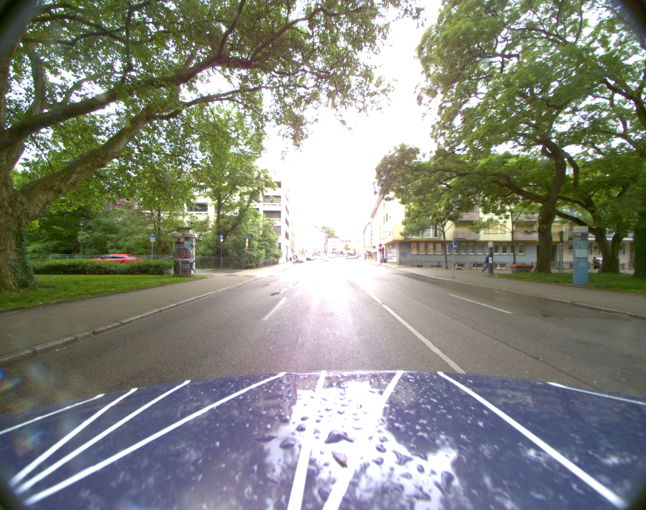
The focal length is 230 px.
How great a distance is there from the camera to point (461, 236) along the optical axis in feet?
109

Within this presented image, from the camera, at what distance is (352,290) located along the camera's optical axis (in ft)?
34.5

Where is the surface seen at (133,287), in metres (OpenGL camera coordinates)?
(-8.22, -1.31, -9.77)

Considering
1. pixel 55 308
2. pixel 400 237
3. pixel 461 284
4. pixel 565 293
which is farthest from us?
pixel 400 237

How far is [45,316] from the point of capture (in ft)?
19.6

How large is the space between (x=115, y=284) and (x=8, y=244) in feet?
11.9

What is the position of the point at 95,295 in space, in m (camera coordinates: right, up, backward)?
(-8.18, -1.35, -8.11)

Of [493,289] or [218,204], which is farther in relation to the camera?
[218,204]

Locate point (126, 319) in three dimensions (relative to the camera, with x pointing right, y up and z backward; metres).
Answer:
(-5.28, -1.64, -6.05)

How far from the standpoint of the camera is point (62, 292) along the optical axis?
786 cm

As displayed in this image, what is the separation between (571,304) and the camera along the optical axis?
7.59 m

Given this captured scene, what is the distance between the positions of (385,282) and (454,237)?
25587mm

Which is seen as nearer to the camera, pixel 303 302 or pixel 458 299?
pixel 303 302

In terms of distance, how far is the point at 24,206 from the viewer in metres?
7.34

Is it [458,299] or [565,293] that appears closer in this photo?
[458,299]

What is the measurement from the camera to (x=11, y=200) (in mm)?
7079

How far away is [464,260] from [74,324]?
40294 millimetres

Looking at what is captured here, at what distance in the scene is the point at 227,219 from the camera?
1046 inches

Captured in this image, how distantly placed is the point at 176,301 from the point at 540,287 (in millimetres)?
16081

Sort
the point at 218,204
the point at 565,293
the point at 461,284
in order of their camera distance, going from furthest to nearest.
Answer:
the point at 218,204 → the point at 461,284 → the point at 565,293

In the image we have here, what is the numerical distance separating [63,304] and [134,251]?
23.5 m

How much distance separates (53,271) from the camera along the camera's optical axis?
15.7m

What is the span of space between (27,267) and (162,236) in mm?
20542
